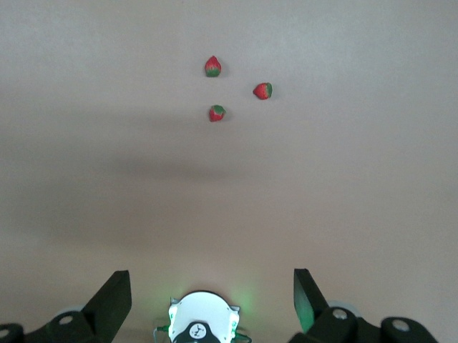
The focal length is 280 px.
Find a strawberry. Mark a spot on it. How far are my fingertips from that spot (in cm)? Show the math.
Where the fingertips would meet: pixel (212, 273), depth ≈ 16.4 cm
Strawberry: pixel (262, 91), depth ≈ 54.0 cm
Forward = object depth - fingertip depth = 54.0 - 16.4 = 37.6 cm
Right of the fingertips ≈ 7.4 cm
Down from the fingertips ≈ -21.9 cm
Total distance = sqrt(forward^2 + right^2 + down^2) = sqrt(37.6^2 + 7.4^2 + (-21.9)^2) = 44.1 cm
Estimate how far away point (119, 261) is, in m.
0.728
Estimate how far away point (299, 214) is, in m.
0.647
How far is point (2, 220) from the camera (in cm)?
70.8
